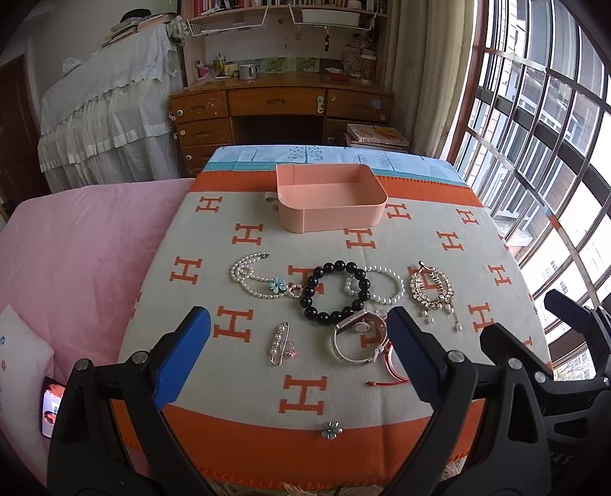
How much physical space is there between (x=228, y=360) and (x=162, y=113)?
139.1cm

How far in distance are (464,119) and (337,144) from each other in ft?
2.231

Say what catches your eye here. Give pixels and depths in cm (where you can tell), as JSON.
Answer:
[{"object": "pearl pin", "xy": [280, 342], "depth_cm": 24.7}, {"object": "black bead bracelet", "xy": [335, 292]}, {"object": "patterned blanket", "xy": [451, 267], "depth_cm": 31.6}, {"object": "phone", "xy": [52, 406]}, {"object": "wooden desk", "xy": [282, 110], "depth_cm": 106.2}, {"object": "white watch", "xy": [353, 335], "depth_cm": 25.3}]

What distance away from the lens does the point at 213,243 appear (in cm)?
34.7

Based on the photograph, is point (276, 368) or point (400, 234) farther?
point (400, 234)

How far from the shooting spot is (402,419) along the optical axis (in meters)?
0.179

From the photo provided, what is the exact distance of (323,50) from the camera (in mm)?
1198

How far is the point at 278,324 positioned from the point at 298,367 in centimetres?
5.9

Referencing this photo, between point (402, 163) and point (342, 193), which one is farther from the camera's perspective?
point (402, 163)

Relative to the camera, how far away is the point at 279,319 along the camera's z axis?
0.268m

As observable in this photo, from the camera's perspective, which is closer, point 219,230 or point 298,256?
point 298,256

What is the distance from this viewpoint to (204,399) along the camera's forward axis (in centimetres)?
19.6

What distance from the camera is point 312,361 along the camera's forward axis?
23.3cm

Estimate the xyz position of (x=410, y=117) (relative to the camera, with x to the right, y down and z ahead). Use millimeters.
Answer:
(514, -565, 897)

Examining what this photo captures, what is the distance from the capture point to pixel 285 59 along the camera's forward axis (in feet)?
4.144

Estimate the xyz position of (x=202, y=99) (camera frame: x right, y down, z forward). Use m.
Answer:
(-0.507, -0.729, 0.992)

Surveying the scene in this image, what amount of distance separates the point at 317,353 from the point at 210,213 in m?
0.293

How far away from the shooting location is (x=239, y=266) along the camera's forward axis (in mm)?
314
